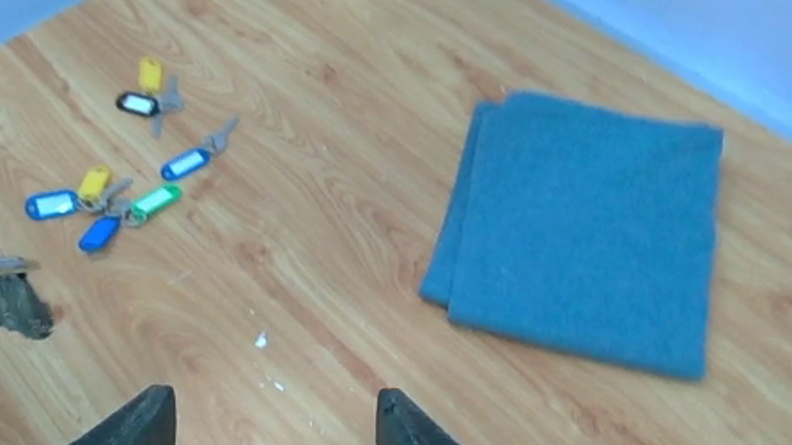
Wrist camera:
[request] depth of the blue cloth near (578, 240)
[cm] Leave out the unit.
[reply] 55.5
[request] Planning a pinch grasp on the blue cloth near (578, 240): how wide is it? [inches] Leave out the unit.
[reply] 8.2
